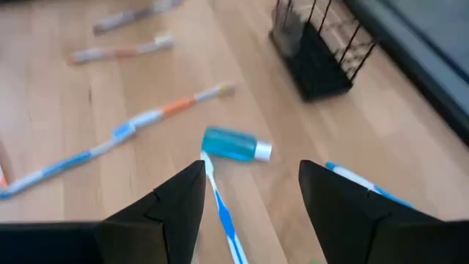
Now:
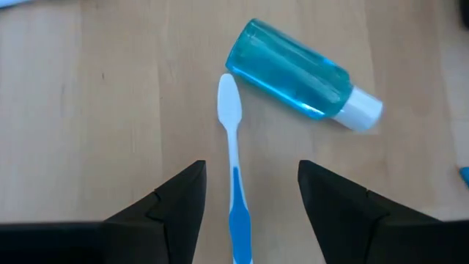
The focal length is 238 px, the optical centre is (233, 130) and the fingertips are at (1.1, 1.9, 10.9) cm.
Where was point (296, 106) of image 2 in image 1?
[239, 158]
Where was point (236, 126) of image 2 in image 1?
[213, 173]
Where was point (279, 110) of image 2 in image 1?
[233, 162]
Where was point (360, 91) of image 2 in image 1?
[260, 141]
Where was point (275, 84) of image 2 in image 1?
[227, 150]
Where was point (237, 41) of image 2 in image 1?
[204, 137]
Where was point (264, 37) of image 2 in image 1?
[216, 131]
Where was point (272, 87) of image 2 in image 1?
[226, 152]
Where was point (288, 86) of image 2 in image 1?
[232, 149]
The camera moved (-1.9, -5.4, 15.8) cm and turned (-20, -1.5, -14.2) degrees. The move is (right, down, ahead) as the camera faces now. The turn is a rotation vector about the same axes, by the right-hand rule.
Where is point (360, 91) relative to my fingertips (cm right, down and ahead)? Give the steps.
Match in image 1: (260, 141)
Lens distortion: small
Without the rotation = (260, 141) rotated by (20, 1.5, 14.2) degrees = (275, 64)
Disparity in x = 275 - 360 = -85 px
Pixels from centre = 275 - 233 = 42 px
Depth = (focal length · move right - pixels from centre · move ahead) / disparity = (238 · (-1.9) - 42 · 15.8) / (-85) = (-452.2 - 663.6) / (-85) = -1115.8 / (-85) = 13.1 cm
Right of the camera = (x - centre x) · depth / focal length = (360 - 233) · 13.1 / 238 = 7.0 cm
Down from the camera = (y - centre y) · depth / focal length = (91 - 130) · 13.1 / 238 = -2.1 cm
Offset = (right, down, depth) - fingertips = (7.0, -2.1, 13.1) - (1.1, 1.9, 10.9) = (5.9, -4.0, 2.2) cm
If I closed now, would that point be between the fingertips? no
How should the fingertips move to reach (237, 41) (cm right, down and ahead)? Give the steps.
Match in image 1: (204, 137)
Lens distortion: small
Without the rotation = (204, 137) rotated by (20, 1.5, 14.2) degrees = (219, 45)
Disparity in x = 219 - 237 = -18 px
Pixels from centre = 219 - 233 = -14 px
Depth = (focal length · move right - pixels from centre · move ahead) / disparity = (238 · (-1.9) - (-14) · 15.8) / (-18) = (-452.2 - (-221.2)) / (-18) = -231 / (-18) = 12.8 cm
Right of the camera = (x - centre x) · depth / focal length = (237 - 233) · 12.8 / 238 = 0.2 cm
Down from the camera = (y - centre y) · depth / focal length = (41 - 130) · 12.8 / 238 = -4.8 cm
Offset = (right, down, depth) - fingertips = (0.2, -4.8, 12.8) - (1.1, 1.9, 10.9) = (-0.9, -6.7, 1.9) cm
If I closed now, would that point be between the fingertips? no
